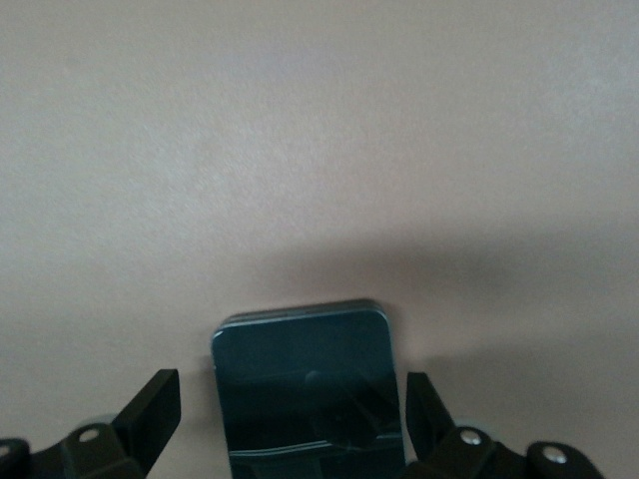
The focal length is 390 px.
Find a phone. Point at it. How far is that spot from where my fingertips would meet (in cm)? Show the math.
Where the fingertips would meet: pixel (296, 381), depth: about 16.4 cm
Phone: pixel (305, 374), depth: about 15.7 cm
Ahead = object depth - fingertip depth = 15.7 - 16.4 = -0.7 cm
Right of the fingertips: about 0.4 cm
Down from the fingertips: about -0.5 cm
Straight-line distance = sqrt(ahead^2 + right^2 + down^2) = sqrt((-0.7)^2 + 0.4^2 + (-0.5)^2) = 0.9 cm
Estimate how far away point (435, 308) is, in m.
0.17
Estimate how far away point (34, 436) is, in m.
0.18
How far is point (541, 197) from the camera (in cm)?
15.9
